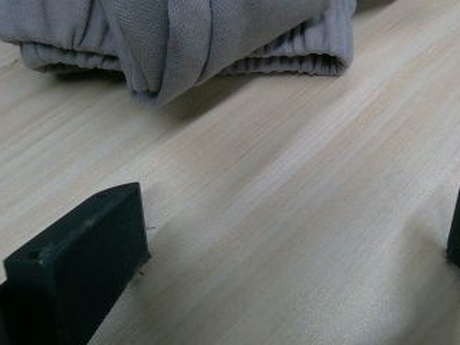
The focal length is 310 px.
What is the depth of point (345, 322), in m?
0.089
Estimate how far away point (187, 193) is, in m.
0.107
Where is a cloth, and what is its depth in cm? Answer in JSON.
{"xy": [180, 36], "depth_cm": 7.7}
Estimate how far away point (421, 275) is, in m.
0.094
